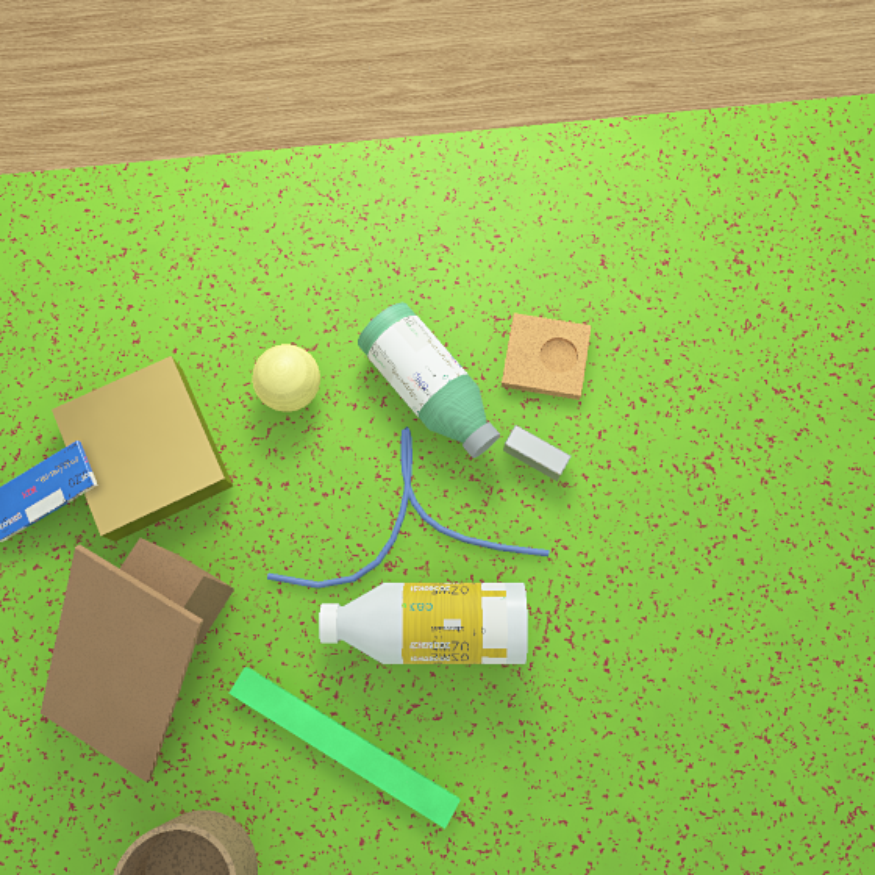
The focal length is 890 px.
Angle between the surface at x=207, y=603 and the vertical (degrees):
0
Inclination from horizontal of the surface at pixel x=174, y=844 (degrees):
0
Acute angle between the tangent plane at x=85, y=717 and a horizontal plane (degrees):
43
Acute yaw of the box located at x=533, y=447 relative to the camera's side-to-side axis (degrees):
31
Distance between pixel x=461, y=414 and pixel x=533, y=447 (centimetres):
7
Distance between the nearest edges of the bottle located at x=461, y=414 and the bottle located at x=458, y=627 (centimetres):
10
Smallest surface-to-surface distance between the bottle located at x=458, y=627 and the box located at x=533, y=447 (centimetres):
10
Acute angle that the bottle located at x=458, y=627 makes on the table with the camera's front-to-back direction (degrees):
87
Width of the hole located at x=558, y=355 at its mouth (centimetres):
3
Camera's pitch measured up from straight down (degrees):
15
